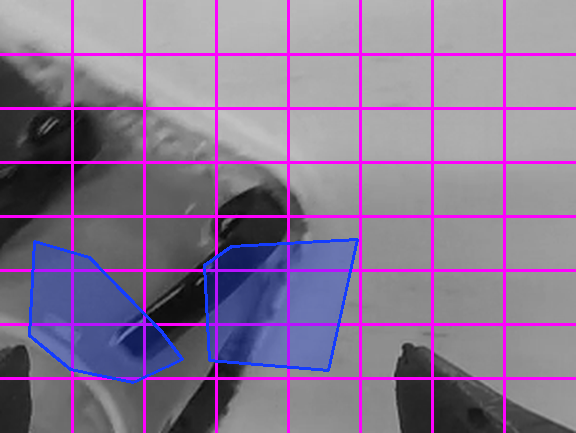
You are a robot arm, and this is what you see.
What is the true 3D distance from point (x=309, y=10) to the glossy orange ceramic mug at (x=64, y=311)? That's roughly 0.113 m.
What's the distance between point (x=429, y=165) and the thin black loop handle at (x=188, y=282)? Around 0.082 m.
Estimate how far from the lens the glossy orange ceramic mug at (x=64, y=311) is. Estimated at 0.216 m.
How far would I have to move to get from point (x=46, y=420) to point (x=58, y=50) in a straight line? Straight line: 0.128 m.
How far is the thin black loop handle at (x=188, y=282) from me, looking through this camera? Approximately 0.218 m.
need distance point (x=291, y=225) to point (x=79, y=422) Around 0.098 m.
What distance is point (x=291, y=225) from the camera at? Roughly 0.259 m.
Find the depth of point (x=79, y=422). Its depth is about 0.238 m.
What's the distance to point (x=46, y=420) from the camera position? 0.244 m, roughly.
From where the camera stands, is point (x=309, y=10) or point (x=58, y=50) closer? Going with point (x=309, y=10).
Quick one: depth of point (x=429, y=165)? Estimated at 0.234 m.
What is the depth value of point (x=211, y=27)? That's 0.236 m.
